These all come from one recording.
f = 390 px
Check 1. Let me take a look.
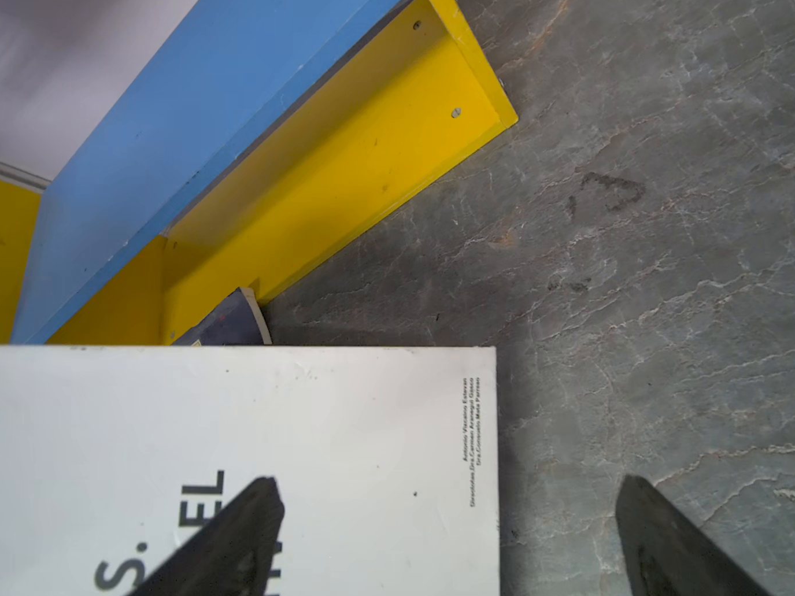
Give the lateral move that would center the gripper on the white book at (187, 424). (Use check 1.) 4.0 in left
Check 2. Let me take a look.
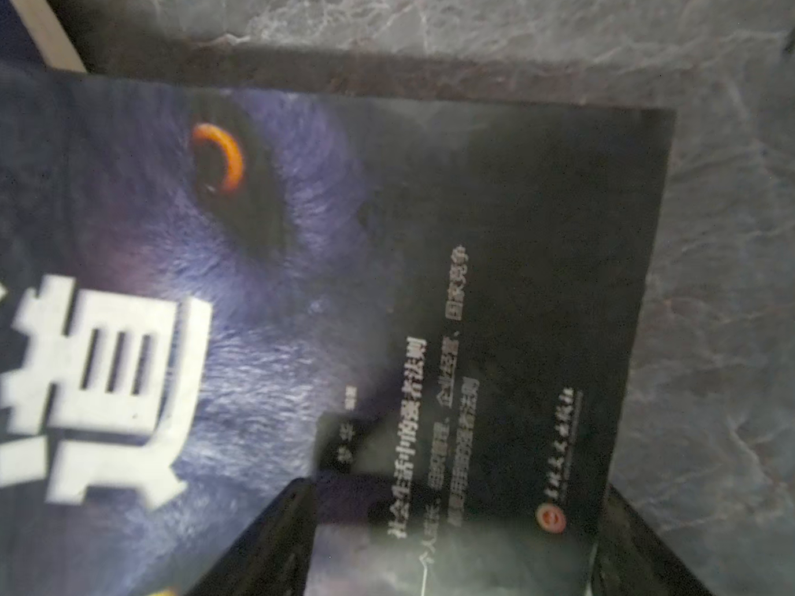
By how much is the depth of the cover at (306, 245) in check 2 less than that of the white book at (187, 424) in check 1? 2.4 in
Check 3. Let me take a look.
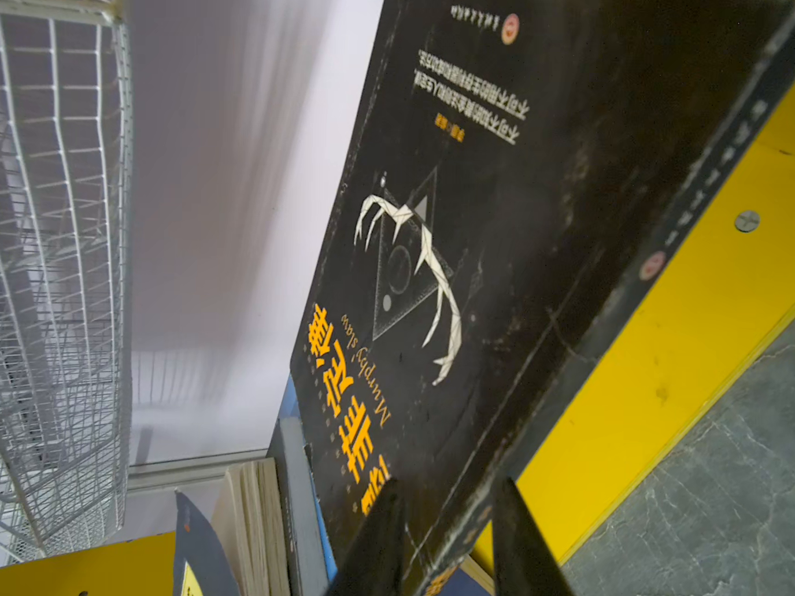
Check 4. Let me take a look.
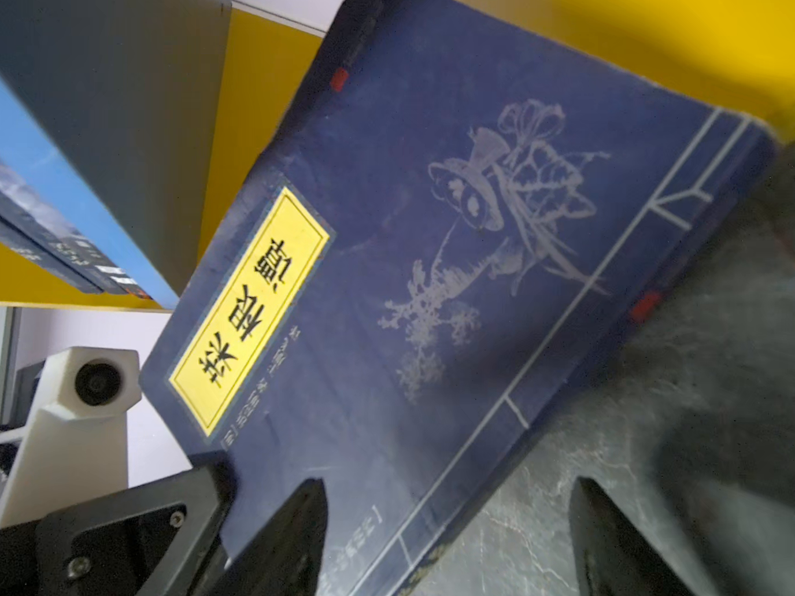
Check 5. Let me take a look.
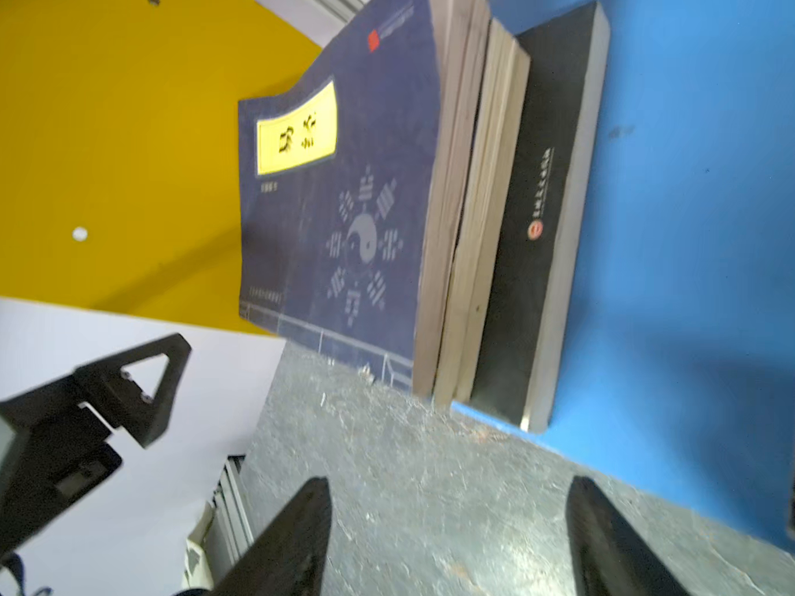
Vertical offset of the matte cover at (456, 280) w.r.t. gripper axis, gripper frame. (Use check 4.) 1.6 in up
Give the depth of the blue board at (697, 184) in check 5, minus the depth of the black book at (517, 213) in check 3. 0.9 in
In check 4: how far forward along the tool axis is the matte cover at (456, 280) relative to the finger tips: 1.2 in
